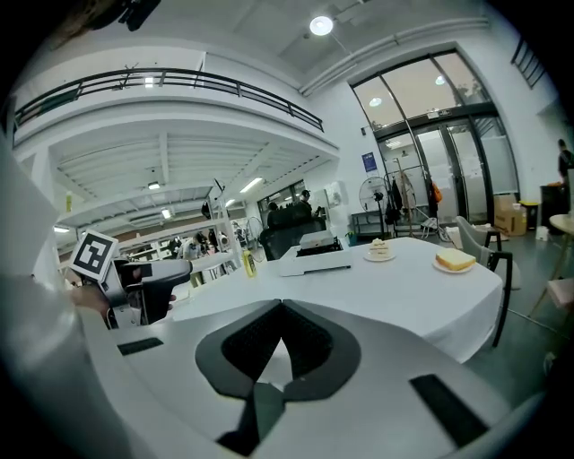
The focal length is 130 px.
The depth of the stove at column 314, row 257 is 1.9 feet.
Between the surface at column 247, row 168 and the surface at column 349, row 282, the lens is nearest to the surface at column 349, row 282.
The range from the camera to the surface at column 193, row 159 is 7.2 feet.
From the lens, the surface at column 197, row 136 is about 5.5 feet away.
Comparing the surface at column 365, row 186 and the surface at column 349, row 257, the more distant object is the surface at column 365, row 186.
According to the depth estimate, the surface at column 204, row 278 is 8.6 feet from the camera.
